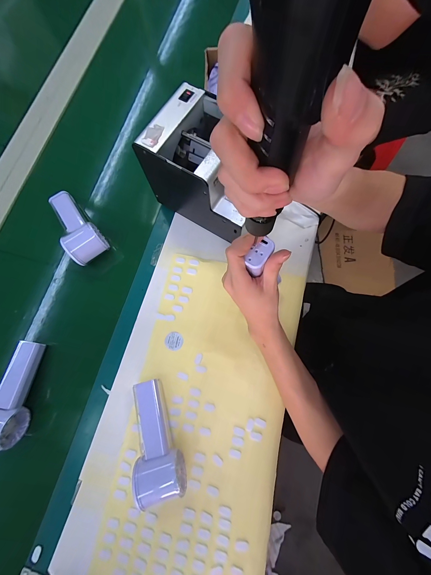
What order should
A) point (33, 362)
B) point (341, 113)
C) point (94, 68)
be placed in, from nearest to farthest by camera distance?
point (341, 113) < point (33, 362) < point (94, 68)

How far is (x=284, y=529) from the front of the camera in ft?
3.13

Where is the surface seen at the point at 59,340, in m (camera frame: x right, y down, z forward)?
(-0.275, 0.094, 0.420)

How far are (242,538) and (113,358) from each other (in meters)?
0.31

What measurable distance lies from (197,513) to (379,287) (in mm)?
1208

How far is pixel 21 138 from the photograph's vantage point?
0.55 m

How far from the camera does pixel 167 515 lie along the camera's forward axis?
335mm

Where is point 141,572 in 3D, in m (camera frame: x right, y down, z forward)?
(-0.099, 0.383, 0.319)

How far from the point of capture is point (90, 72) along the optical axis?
0.57 m

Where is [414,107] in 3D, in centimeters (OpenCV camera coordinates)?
(59.7, -53.9, 71.3)

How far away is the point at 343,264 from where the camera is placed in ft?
3.91

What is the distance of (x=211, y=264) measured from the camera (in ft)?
1.39

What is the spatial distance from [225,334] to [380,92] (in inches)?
30.27

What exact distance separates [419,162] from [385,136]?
1109mm

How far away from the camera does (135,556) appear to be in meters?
0.32

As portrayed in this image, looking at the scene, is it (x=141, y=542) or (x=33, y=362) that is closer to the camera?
(x=141, y=542)

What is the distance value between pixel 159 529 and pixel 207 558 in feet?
0.24

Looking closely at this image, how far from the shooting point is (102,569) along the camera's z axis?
32.2 centimetres

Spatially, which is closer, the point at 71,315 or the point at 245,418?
the point at 245,418

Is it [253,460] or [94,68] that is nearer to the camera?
[253,460]

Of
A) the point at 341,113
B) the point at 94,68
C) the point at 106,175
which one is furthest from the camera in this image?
the point at 94,68

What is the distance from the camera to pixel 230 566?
1.030 ft

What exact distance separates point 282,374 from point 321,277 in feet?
3.16
